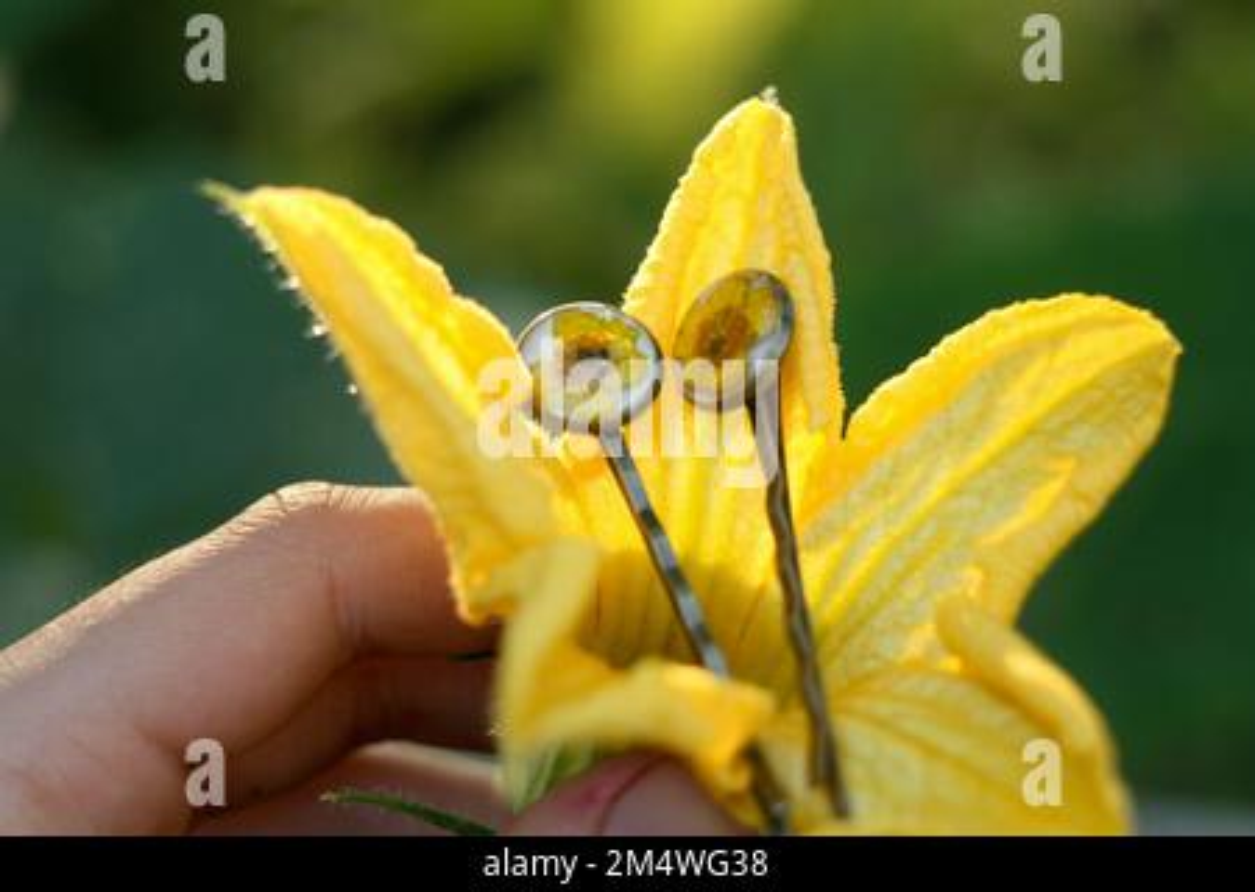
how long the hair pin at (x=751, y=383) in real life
About 2.1in
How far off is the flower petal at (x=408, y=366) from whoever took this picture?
About 10.8in
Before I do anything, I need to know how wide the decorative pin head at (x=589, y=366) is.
About 0.6in
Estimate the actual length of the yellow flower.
About 4.1in
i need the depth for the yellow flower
About 12.5in
